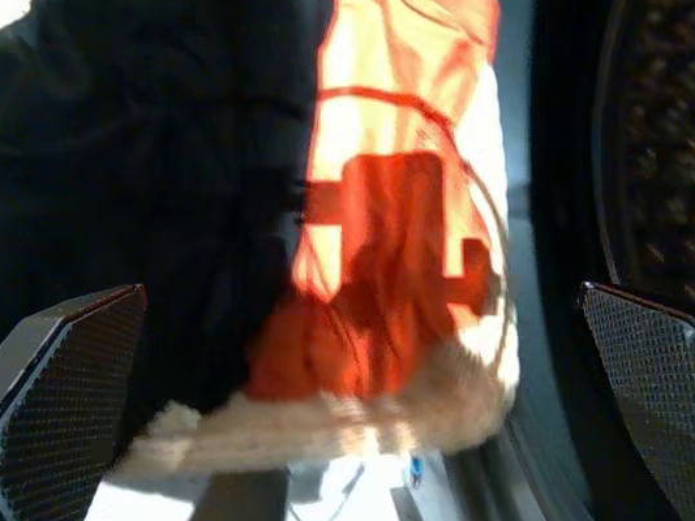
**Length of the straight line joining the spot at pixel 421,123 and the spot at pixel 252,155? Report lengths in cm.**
Just about 8.5 cm.

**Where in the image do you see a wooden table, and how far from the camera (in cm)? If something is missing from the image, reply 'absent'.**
absent

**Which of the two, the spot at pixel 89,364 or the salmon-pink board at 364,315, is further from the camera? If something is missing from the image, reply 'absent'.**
absent

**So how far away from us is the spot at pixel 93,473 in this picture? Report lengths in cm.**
Estimated at 8.4 cm.

